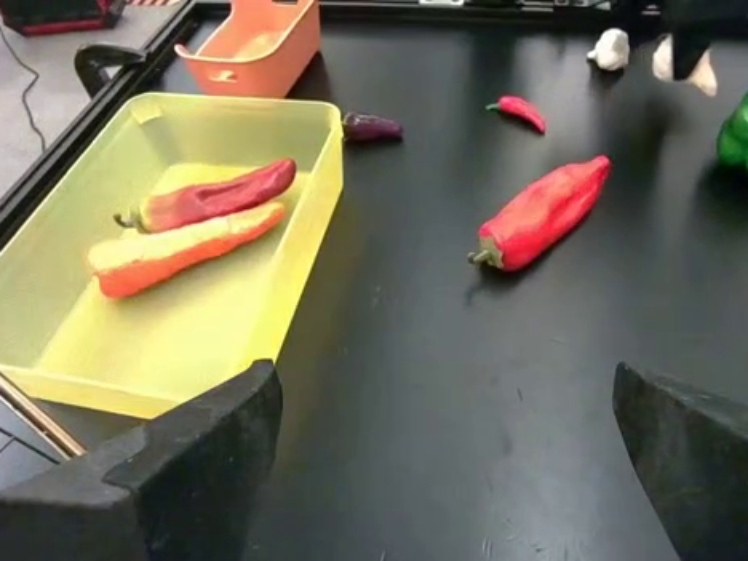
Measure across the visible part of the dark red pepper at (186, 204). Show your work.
Real size ≈ 14.0 cm
Opposite edges: (120, 223), (294, 176)
Apparent size = √((294 − 120)² + (223 − 176)²) = 180 px
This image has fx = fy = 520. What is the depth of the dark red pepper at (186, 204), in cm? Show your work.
Depth = focal length × real size ÷ apparent size = 520 × 14.0 ÷ 180 = 40.4 cm
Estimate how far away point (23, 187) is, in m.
0.447
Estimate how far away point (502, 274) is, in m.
0.375
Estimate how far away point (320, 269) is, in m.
0.391
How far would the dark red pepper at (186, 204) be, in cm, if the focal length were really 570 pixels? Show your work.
Depth = focal length × real size ÷ apparent size = 570 × 14.0 ÷ 180 = 44.3 cm
